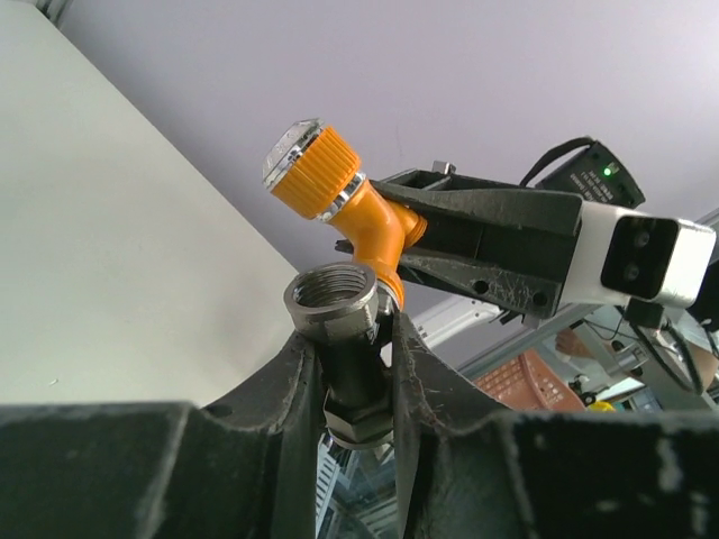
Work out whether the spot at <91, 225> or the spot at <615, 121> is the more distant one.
the spot at <615, 121>
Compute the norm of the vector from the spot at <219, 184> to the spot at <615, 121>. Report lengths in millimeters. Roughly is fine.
687 millimeters
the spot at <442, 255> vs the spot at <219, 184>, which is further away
the spot at <219, 184>
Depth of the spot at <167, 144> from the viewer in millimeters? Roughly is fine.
754 millimeters
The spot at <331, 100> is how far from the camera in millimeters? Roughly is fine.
736 millimeters
